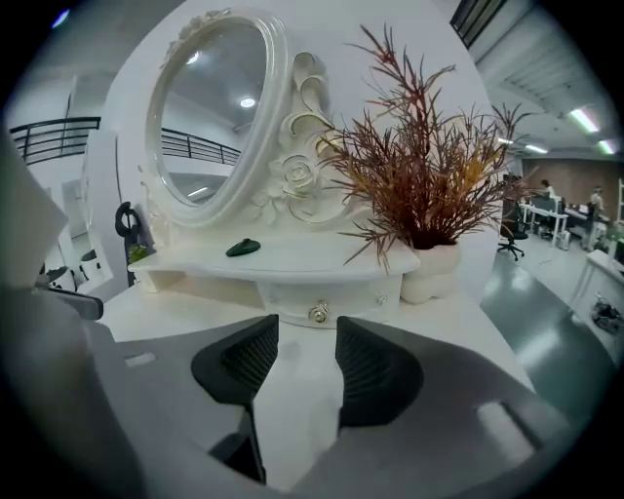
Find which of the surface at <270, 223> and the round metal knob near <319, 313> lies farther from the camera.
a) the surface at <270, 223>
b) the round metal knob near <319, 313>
a)
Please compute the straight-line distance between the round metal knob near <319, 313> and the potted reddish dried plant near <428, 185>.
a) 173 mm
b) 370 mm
a)
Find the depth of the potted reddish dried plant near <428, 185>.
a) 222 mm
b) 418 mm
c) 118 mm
c)
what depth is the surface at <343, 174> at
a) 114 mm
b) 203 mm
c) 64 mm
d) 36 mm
b)
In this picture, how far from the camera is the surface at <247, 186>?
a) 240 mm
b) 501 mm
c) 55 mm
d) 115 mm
a)
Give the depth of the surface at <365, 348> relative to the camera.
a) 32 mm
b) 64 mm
b)
